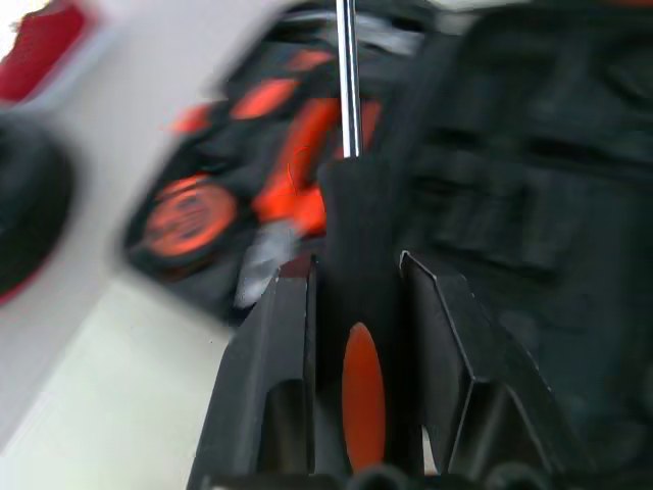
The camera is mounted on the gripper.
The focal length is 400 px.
measured distance the surface at 288,105 to the slim black-and-orange screwdriver at 349,194 (metres) = 0.185
the surface at 405,78 to the surface at 253,165 dist (metres) = 0.105
distance camera to the surface at 334,436 (metres) = 0.074
the slim black-and-orange screwdriver at 349,194 camera depth (metres) = 0.092
distance from camera to the surface at 609,433 (metres) = 0.143
spatial distance the surface at 609,433 to the surface at 334,436 (metres) = 0.127
depth to the surface at 405,78 (metres) = 0.239
closer to camera (the surface at 57,76 vs the surface at 288,105) = surface at 288,105
